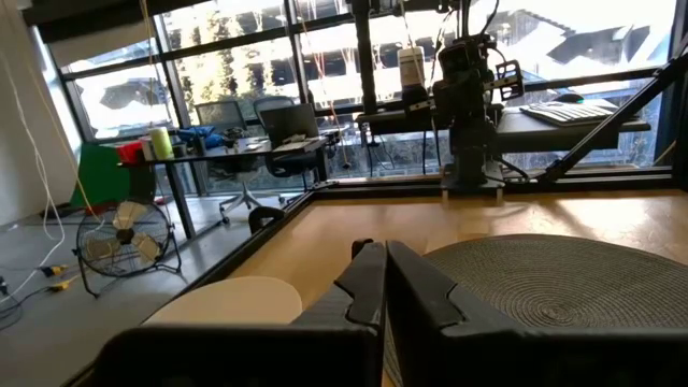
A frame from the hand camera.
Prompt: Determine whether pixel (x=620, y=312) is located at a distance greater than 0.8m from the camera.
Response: No

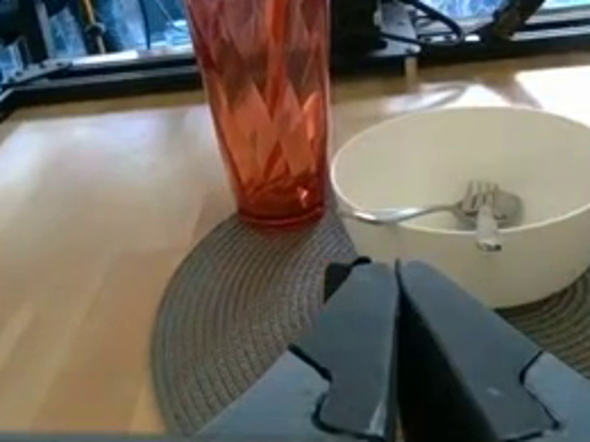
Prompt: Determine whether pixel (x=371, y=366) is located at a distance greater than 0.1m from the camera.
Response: No

